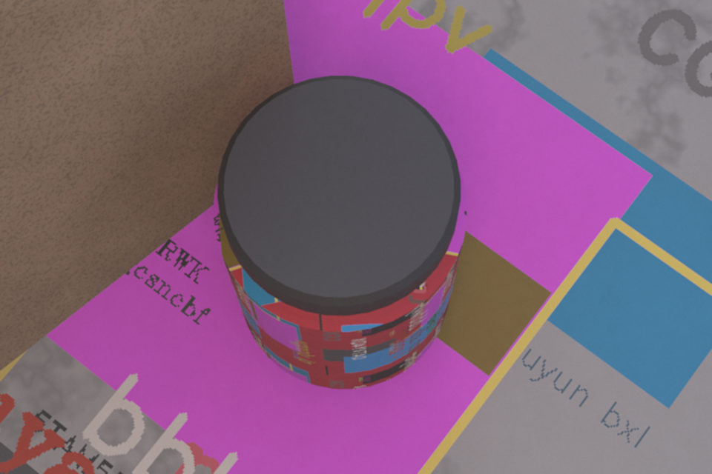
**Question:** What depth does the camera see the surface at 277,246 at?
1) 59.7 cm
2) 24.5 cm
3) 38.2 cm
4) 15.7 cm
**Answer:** 3) 38.2 cm

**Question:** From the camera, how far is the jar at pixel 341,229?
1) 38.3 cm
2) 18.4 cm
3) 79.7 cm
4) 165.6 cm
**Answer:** 1) 38.3 cm

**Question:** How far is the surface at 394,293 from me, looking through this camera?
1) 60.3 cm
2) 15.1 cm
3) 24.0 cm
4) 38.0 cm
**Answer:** 4) 38.0 cm

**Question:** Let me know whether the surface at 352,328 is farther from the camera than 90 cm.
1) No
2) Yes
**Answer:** 1) No

